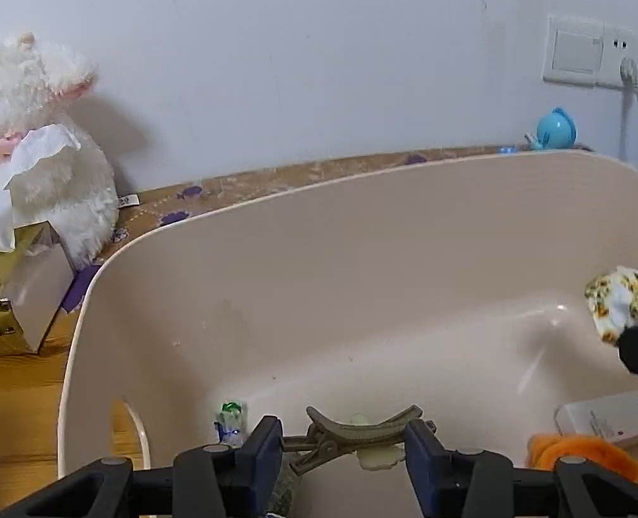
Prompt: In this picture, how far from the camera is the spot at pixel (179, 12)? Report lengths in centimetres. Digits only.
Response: 41.0

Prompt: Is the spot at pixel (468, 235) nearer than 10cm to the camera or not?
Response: nope

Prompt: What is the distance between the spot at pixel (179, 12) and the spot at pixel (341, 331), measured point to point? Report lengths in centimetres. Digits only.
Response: 35.7

